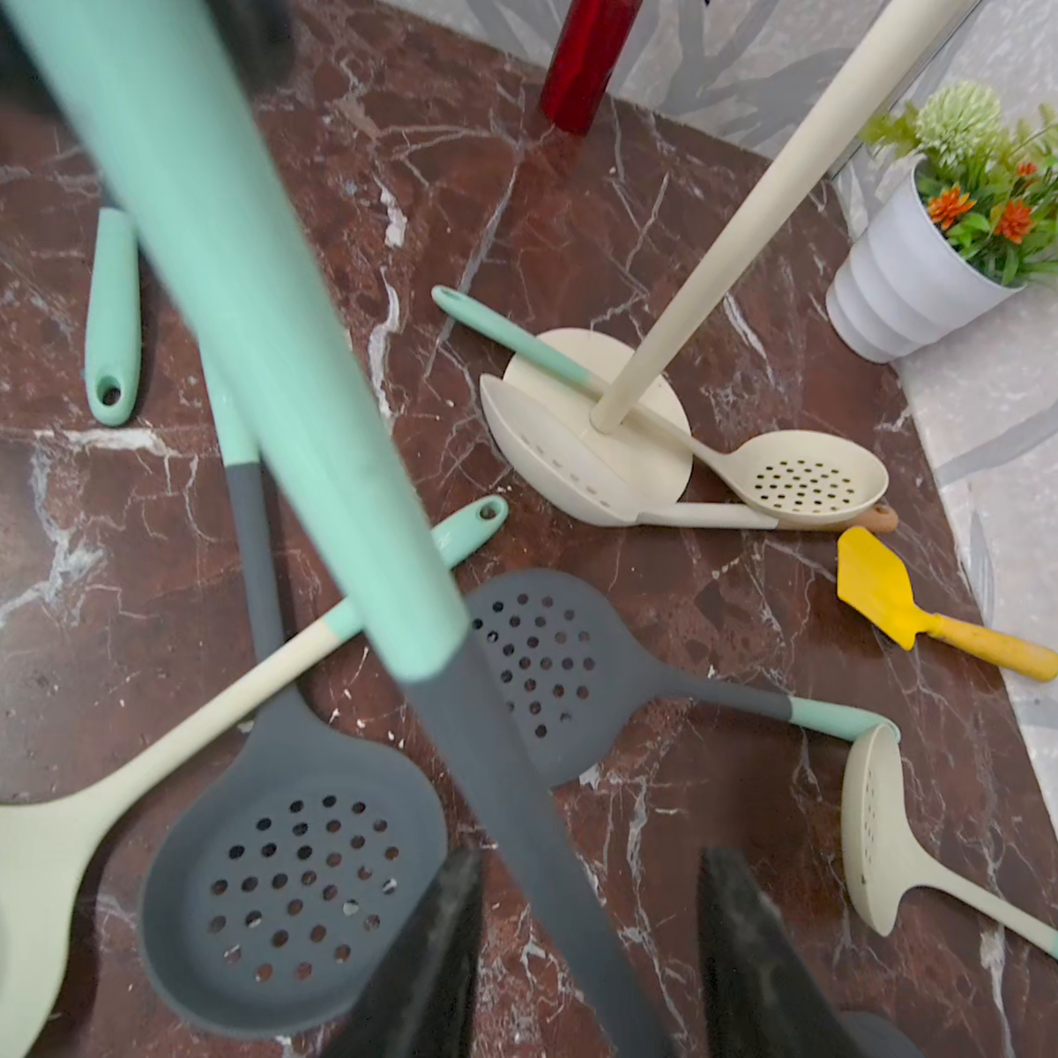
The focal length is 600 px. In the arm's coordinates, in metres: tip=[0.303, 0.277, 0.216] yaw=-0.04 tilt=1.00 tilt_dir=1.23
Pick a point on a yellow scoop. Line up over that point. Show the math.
Yellow scoop: at (873, 578)
Where the gripper would land: (403, 862)
Offset right in the picture: about 0.306 m
Offset up in the picture: about 0.171 m
Picture right, in the arm's axes = (cos(yaw), sin(yaw)) = (cos(-0.04), sin(-0.04)) = (0.999, -0.040)
Picture up, in the arm's axes = (-sin(yaw), cos(yaw)) = (0.040, 0.999)
Move = offset right * picture right + offset up * picture up = 0.306 * (0.999, -0.040) + 0.171 * (0.040, 0.999) = (0.313, 0.159) m
Target = tip + move = (0.303, 0.277) + (0.313, 0.159) = (0.616, 0.436) m
Length of the move = sqrt(0.313^2 + 0.159^2) = 0.351 m
Lined up already (within 0.02 m)? 0.351 >= 0.02, so no
